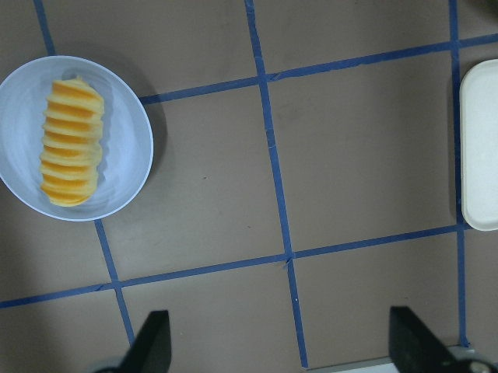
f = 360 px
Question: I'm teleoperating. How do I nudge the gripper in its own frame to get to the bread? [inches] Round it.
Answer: left 9 inches, up 3 inches, forward 11 inches

